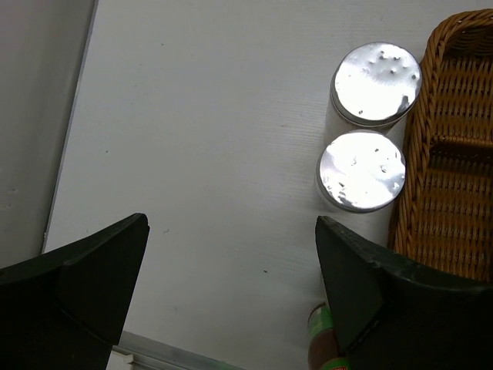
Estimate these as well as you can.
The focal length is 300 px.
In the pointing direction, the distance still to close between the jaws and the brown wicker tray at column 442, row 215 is 9.9 centimetres.
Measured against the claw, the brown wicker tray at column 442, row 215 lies right.
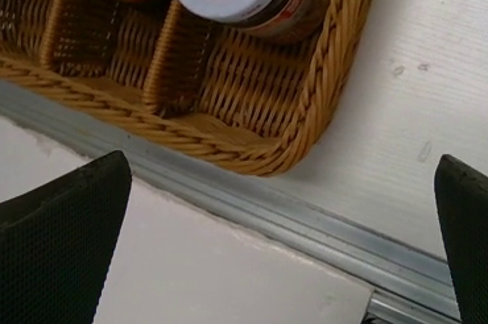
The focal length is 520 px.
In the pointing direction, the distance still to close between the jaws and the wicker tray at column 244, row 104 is 13.9 centimetres.
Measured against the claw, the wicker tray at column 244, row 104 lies left.
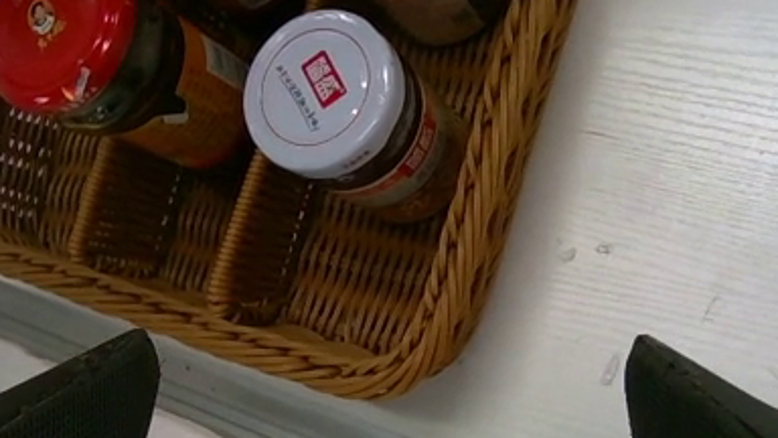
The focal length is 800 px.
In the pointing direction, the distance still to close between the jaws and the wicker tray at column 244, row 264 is 13.8 centimetres.
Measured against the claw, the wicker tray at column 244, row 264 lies left.
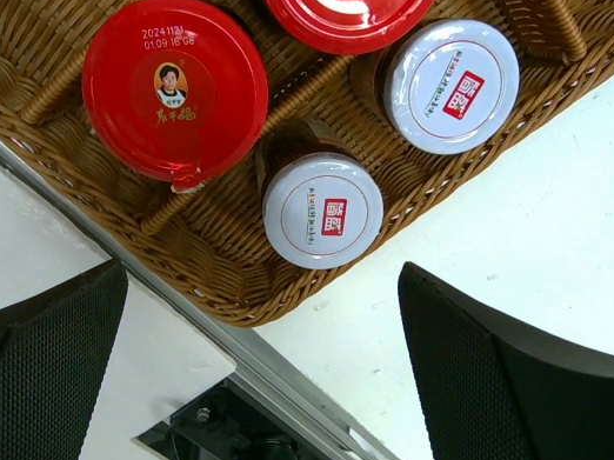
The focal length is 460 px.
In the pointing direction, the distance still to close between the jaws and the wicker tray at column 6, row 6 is 18.0 centimetres.
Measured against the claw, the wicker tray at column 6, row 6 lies left.
